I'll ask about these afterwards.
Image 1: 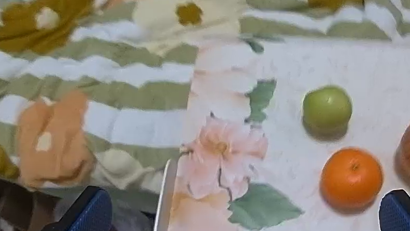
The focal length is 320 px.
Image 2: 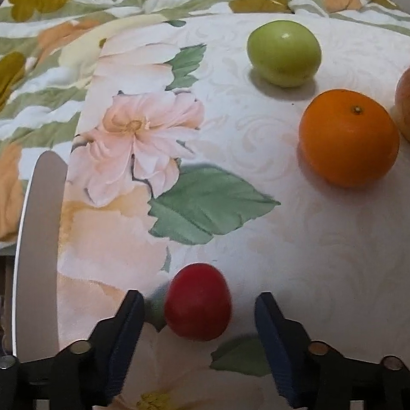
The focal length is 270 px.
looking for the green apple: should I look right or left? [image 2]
Right.
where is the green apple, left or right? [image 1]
Right.
